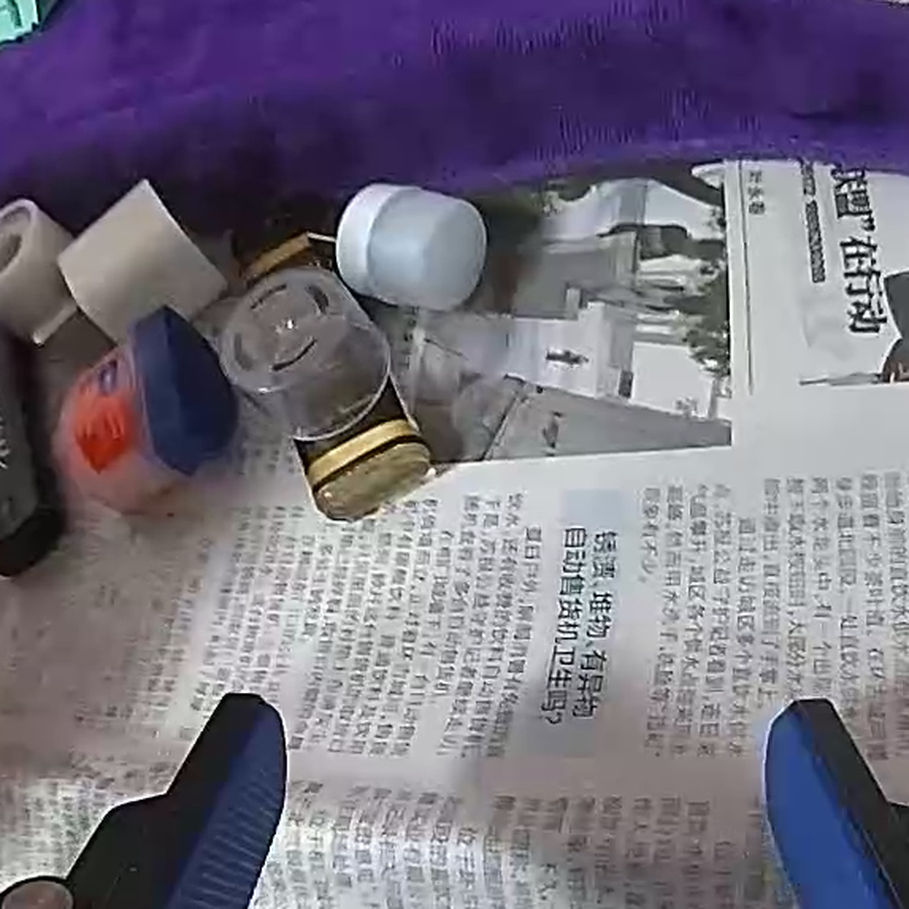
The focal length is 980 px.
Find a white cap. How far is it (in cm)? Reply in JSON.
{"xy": [414, 248], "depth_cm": 17.8}
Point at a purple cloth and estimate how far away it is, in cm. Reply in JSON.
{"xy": [291, 5], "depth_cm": 25.5}
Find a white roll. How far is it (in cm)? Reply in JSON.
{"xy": [10, 270], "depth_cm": 20.1}
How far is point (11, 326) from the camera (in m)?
0.21
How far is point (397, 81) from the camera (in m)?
0.18
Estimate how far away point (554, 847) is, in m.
0.13
